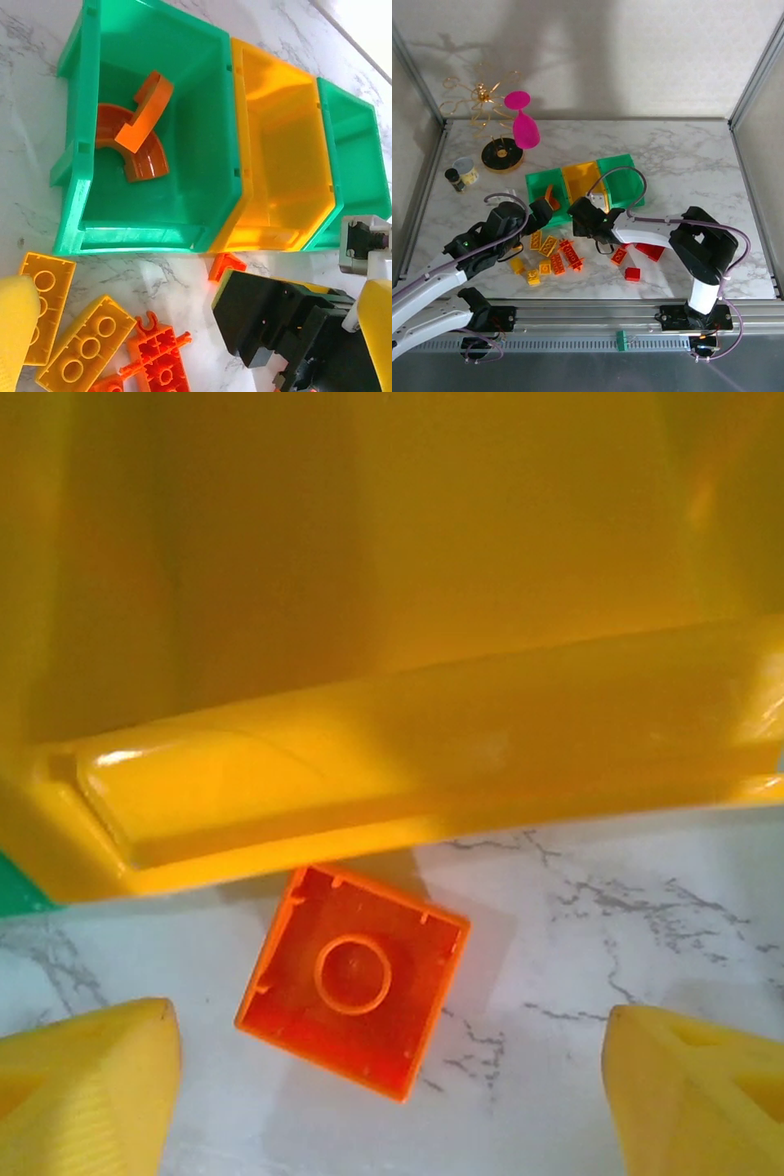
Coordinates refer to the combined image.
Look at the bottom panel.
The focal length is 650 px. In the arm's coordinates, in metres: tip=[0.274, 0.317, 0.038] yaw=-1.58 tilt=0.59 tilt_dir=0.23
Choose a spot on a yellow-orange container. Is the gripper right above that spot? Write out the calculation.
Yellow-orange container: at (438, 752)
Where the gripper would land: (405, 1018)
Offset right in the image ~ 0.009 m
Offset up in the image ~ 0.039 m
Image right, in the arm's axes = (cos(yaw), sin(yaw)) = (cos(-1.58), sin(-1.58)) = (-0.009, -1.000)
Image up, in the arm's axes = (-sin(yaw), cos(yaw)) = (1.000, -0.009)
Move = offset right * image right + offset up * image up = 0.009 * (-0.009, -1.000) + 0.039 * (1.000, -0.009) = (0.039, -0.009) m
Goal = tip + move = (0.274, 0.317) + (0.039, -0.009) = (0.313, 0.308) m
Length of the move = sqrt(0.039**2 + (-0.009)**2) = 0.040 m
Lined up (within 0.02 m)? 0.040 >= 0.02, so no
